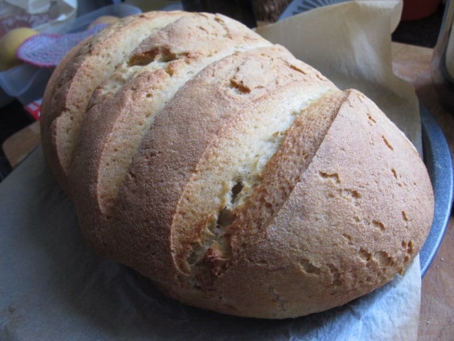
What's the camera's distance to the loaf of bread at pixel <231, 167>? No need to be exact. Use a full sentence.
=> The scene depth at the loaf of bread at pixel <231, 167> is 36cm.
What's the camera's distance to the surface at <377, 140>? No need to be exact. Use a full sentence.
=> The scene depth at the surface at <377, 140> is 36cm.
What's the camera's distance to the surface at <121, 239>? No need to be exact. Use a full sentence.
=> The scene depth at the surface at <121, 239> is 37cm.
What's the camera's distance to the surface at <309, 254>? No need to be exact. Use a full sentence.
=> The scene depth at the surface at <309, 254> is 33cm.
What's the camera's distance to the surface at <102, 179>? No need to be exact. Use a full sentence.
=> The scene depth at the surface at <102, 179> is 38cm.
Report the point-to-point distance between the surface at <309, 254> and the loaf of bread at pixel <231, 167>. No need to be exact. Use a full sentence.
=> A string stretched from the surface at <309, 254> to the loaf of bread at pixel <231, 167> would measure 7cm.
